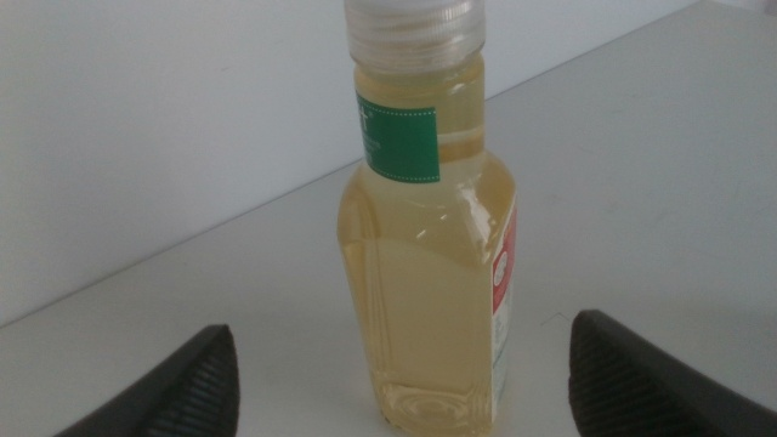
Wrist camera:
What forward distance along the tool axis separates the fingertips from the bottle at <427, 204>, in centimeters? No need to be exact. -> The bottle at <427, 204> is 7 cm ahead.
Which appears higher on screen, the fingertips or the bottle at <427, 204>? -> The bottle at <427, 204> is higher in the photo.
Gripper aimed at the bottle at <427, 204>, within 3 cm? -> yes
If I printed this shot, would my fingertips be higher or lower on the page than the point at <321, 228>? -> The fingertips are lower in the shot.
